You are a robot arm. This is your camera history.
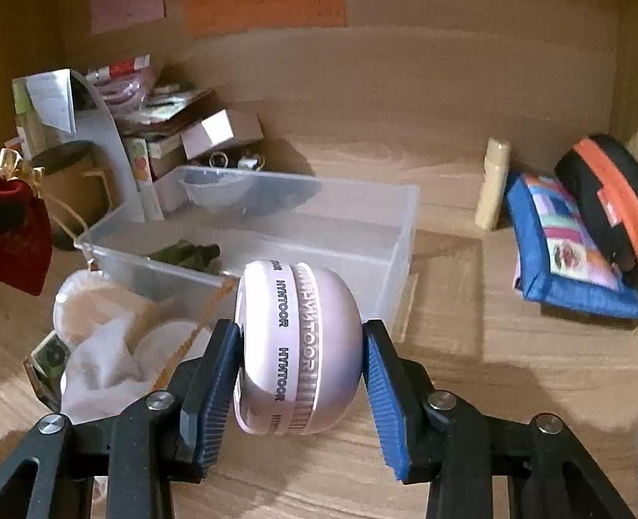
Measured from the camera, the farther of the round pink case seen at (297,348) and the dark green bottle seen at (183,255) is the dark green bottle.
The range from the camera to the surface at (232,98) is 42.7 cm.
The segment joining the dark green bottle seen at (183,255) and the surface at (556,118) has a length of 41.3 cm.
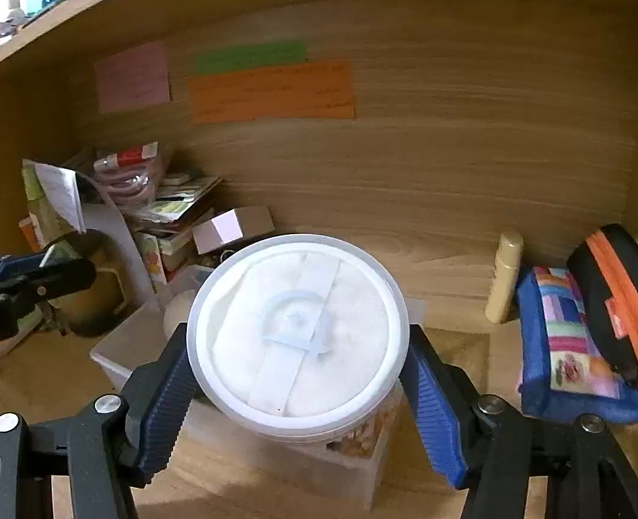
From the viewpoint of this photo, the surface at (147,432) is 6.8 cm away.
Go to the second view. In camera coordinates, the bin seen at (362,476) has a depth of 19.0 cm.
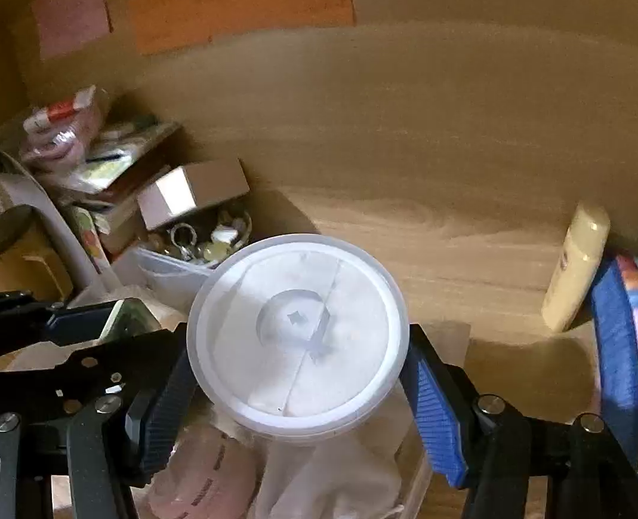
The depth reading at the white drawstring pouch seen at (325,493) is 12.8 cm.
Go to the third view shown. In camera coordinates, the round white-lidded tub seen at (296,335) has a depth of 10.1 cm.
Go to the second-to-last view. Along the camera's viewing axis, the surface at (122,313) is 42.4 cm out.
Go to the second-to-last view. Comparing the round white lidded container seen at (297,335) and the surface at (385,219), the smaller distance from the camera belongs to the round white lidded container seen at (297,335).
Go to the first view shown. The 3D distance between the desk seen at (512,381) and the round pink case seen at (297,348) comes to 20.8 cm.
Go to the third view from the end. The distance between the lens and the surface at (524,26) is 28.4 cm.
